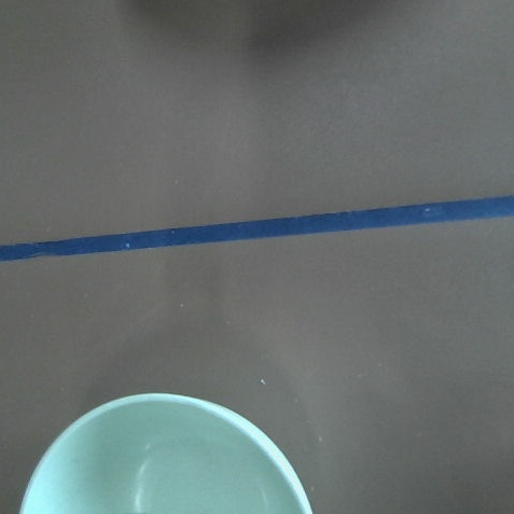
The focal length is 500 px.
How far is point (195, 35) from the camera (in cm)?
29.0
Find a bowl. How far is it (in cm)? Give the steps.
Location: (148, 454)
Opposite edges: (45, 453), (282, 453)
Span in the image = 282 - 45 = 237 px
True span ≈ 11.4 cm
Distance = focal length × true span / span in the image = 500 × 11.4 / 237 = 24.1 cm
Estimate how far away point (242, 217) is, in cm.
27.2
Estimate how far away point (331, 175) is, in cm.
26.4
